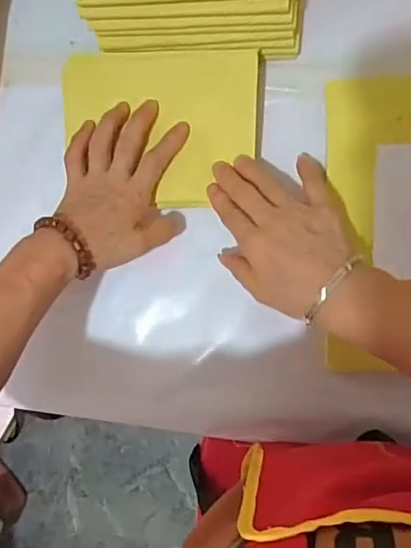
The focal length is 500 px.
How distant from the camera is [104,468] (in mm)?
1402

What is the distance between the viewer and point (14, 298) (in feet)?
1.089

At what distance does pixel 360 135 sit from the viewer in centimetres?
40.2

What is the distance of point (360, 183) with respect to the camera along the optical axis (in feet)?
1.322

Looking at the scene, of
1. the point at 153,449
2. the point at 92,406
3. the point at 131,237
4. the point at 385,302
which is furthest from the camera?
the point at 153,449

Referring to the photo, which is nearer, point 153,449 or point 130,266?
point 130,266

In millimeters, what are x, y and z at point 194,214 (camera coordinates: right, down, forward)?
(-10, -53, 450)

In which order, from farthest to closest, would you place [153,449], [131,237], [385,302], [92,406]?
1. [153,449]
2. [92,406]
3. [131,237]
4. [385,302]

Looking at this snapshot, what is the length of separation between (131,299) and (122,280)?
19 millimetres

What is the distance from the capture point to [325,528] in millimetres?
189

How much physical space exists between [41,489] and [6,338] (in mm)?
1296

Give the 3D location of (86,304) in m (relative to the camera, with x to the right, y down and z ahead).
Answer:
(-0.108, 0.028, 0.454)

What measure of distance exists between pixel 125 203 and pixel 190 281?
0.339ft

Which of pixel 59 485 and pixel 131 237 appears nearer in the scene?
pixel 131 237

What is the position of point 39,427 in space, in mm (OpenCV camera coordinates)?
(-476, 440, 1431)

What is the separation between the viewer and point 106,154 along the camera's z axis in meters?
0.406

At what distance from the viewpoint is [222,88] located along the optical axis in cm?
40.7

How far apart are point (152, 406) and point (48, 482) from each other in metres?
1.165

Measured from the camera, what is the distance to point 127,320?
0.461 metres

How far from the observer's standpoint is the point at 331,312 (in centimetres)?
33.3

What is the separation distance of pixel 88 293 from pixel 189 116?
0.179m

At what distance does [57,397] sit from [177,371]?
11.0 cm

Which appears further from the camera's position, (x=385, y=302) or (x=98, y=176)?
(x=98, y=176)
